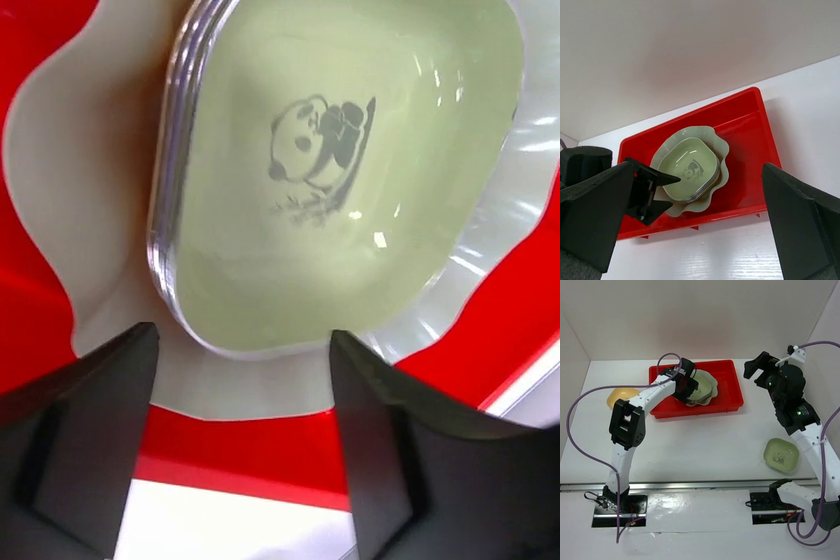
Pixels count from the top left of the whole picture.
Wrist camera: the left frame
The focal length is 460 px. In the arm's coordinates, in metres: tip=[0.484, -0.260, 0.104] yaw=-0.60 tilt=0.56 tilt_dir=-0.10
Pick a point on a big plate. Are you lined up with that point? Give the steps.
Big plate: at (43, 198)
Where the gripper would land: (197, 278)
Offset right in the picture ~ -0.045 m
Offset up in the picture ~ 0.050 m
Picture right, in the arm's axes = (cos(yaw), sin(yaw)) = (cos(-0.60), sin(-0.60)) = (0.825, -0.565)
Picture up, in the arm's axes = (-sin(yaw), cos(yaw)) = (0.565, 0.825)
Move = offset right * picture right + offset up * picture up = -0.045 * (0.825, -0.565) + 0.050 * (0.565, 0.825) = (-0.009, 0.067) m
Target = tip + move = (0.484, -0.260) + (-0.009, 0.067) = (0.475, -0.193) m
Length of the move = sqrt((-0.009)**2 + 0.067**2) = 0.068 m
Lined up (within 0.02 m)? 0.068 >= 0.02, so no
